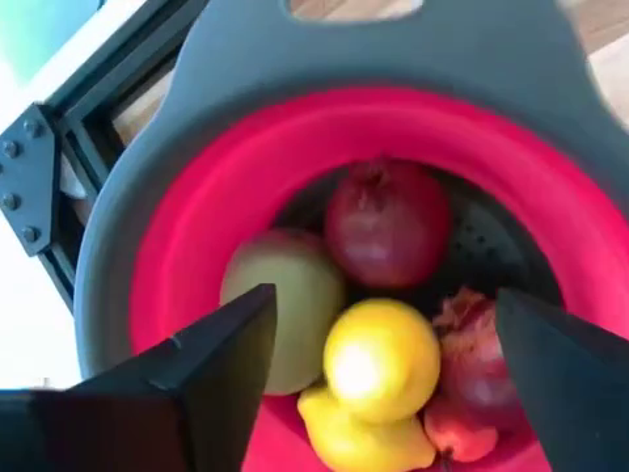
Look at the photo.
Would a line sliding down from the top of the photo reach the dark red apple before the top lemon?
yes
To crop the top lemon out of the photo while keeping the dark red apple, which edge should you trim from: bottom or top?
bottom
